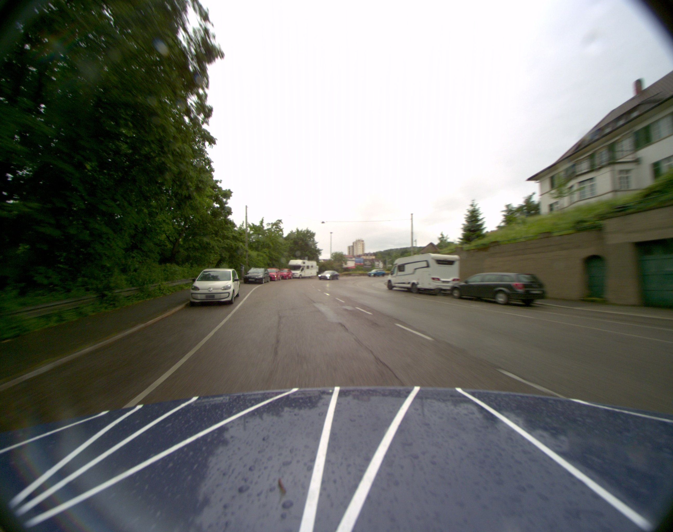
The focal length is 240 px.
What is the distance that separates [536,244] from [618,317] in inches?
287

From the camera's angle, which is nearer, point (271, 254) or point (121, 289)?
point (121, 289)

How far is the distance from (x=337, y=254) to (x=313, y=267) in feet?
75.2

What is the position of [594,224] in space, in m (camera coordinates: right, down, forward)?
(13.27, -2.28, 12.20)

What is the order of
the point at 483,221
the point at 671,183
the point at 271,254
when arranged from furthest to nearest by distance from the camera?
the point at 271,254, the point at 483,221, the point at 671,183

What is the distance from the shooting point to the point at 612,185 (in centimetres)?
1890

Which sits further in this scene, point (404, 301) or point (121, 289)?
point (404, 301)

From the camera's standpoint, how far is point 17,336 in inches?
198

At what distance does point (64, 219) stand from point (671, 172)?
29.2 metres

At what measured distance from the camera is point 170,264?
18.0 meters

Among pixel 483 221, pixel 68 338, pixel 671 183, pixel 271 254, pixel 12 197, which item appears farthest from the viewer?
pixel 271 254

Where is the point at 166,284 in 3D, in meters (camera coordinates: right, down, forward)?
(-8.55, 0.78, 11.78)

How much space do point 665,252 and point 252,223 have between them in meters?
38.3

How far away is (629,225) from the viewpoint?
10.2 metres

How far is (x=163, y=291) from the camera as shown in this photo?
11.4m

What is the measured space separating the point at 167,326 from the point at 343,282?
955 inches

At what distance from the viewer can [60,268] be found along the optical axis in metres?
7.98

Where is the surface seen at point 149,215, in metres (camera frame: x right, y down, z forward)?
(-11.34, -3.20, 14.24)

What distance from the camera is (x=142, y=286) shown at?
989cm

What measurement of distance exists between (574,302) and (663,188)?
8653mm

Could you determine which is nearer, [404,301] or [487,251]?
[404,301]

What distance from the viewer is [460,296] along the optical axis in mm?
12916

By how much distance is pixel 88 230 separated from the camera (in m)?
7.16
